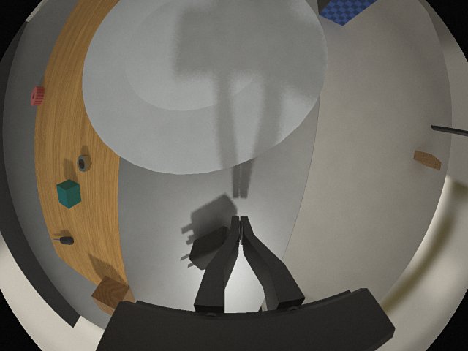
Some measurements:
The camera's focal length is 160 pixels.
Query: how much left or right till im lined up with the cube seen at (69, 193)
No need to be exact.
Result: 9 inches left
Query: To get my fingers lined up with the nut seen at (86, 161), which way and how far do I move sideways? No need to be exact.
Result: 7 inches left
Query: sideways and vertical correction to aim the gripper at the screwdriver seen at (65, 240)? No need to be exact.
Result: 13 inches left; 3 inches down
